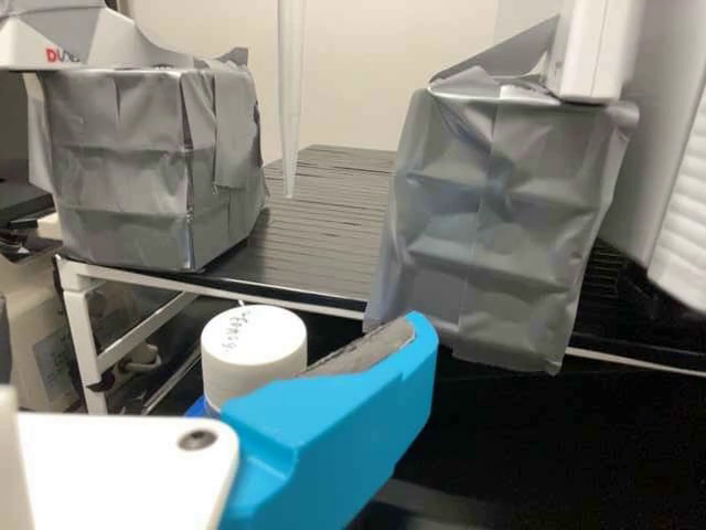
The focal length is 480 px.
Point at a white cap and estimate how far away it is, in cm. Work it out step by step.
Pixel: (254, 345)
Edges: (203, 369), (302, 323)
Size in the image = √((302 − 203)² + (369 − 323)²) = 109 px
Actual size ≈ 3.9 cm
Depth = focal length × actual size / size in the image = 480 × 3.9 / 109 = 17.2 cm
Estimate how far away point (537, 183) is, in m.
0.20
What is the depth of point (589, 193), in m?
0.19
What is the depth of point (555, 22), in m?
0.23
